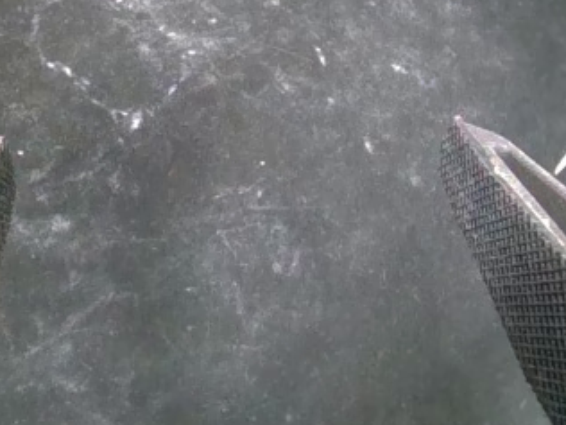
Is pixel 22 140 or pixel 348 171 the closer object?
pixel 22 140

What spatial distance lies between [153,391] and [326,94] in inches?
6.18

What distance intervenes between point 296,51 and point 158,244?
12.0cm

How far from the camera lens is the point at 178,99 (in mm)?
252

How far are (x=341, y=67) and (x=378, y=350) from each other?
13.4cm

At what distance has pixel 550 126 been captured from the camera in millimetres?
338

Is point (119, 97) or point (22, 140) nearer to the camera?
point (22, 140)

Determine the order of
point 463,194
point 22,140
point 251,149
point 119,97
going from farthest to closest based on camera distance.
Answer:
point 251,149 → point 119,97 → point 22,140 → point 463,194

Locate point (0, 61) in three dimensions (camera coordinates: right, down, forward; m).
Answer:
(-0.117, -0.063, 0.222)

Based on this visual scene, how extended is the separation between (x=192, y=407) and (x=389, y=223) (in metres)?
0.12

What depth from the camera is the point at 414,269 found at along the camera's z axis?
0.28m

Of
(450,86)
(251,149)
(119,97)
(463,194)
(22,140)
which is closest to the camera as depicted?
(463,194)

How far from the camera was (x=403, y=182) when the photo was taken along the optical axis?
0.950 feet

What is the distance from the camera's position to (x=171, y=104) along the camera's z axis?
9.83 inches

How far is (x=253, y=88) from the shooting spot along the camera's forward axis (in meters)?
0.27

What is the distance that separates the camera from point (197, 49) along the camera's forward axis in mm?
262

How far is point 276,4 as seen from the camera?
28.8 centimetres

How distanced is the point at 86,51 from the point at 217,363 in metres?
0.14

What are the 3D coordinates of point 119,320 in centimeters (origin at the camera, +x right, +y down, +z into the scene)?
(-6.4, 4.2, 22.1)

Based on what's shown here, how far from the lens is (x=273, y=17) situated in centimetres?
28.5

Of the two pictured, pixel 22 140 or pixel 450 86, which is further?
pixel 450 86

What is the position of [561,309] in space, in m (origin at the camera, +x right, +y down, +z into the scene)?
(0.040, 0.014, 0.093)

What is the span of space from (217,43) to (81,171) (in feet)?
0.30
